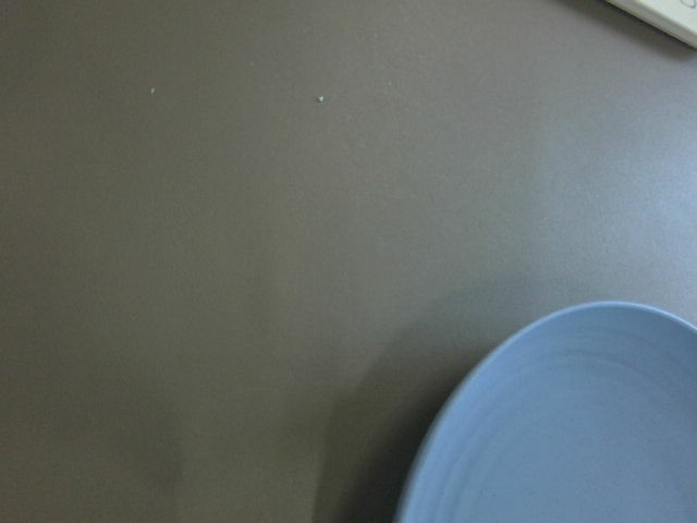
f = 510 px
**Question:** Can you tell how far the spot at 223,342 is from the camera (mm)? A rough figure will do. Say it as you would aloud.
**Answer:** One hundred seventy-eight millimetres

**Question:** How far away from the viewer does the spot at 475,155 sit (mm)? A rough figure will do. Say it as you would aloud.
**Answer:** Two hundred thirty-seven millimetres

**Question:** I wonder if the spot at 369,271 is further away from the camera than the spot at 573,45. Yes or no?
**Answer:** No

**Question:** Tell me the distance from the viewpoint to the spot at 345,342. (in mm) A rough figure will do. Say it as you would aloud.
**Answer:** One hundred ninety-five millimetres

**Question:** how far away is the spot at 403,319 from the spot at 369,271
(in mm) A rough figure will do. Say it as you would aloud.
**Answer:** Twenty-four millimetres

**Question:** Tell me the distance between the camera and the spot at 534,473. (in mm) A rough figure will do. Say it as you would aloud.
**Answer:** Two hundred eleven millimetres

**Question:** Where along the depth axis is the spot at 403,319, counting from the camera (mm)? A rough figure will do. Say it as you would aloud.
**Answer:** Two hundred six millimetres

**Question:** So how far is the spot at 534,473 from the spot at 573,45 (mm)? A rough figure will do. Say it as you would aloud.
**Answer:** Two hundred twenty-four millimetres

